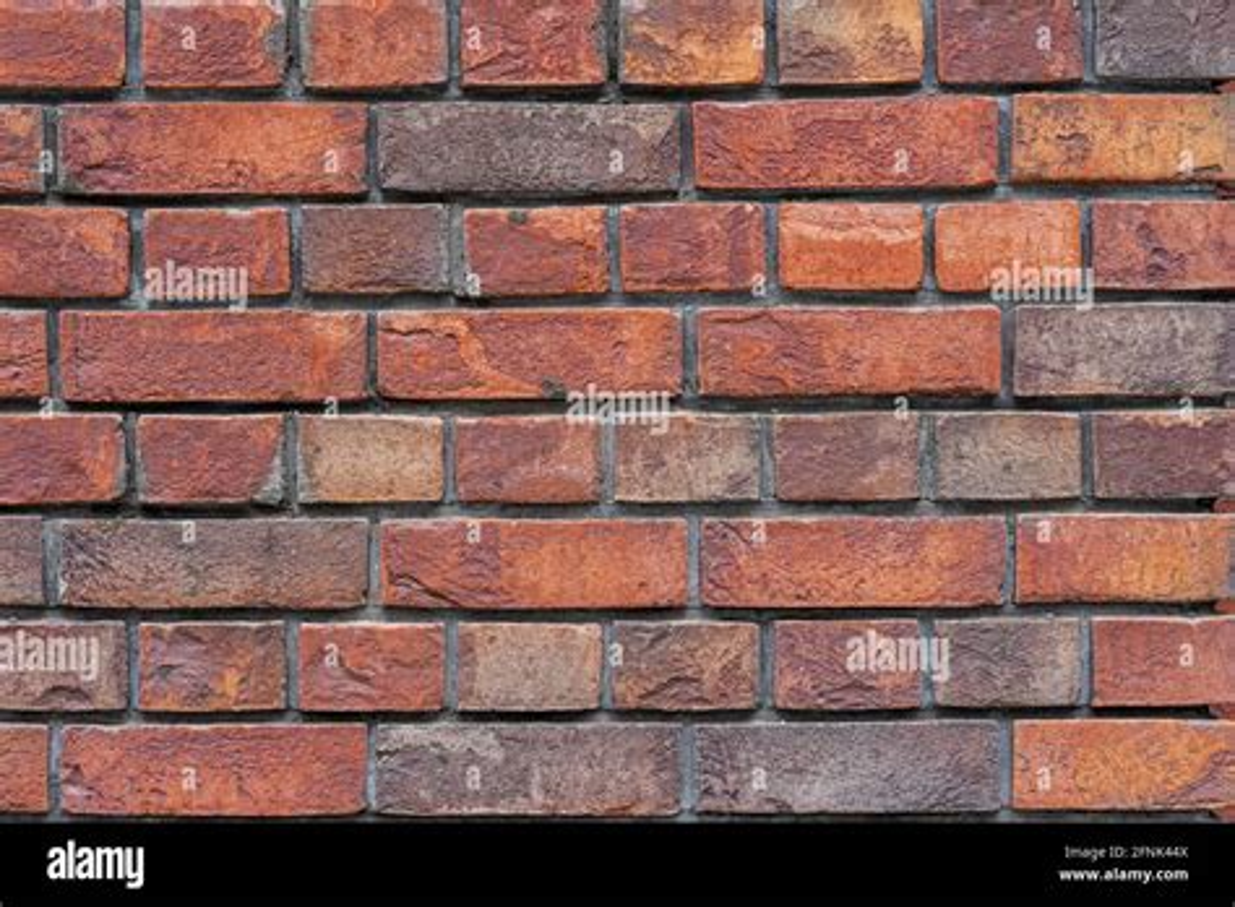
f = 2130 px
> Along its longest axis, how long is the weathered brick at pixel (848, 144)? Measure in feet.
Roughly 0.7ft.
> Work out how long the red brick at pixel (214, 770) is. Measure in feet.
0.7ft, roughly.
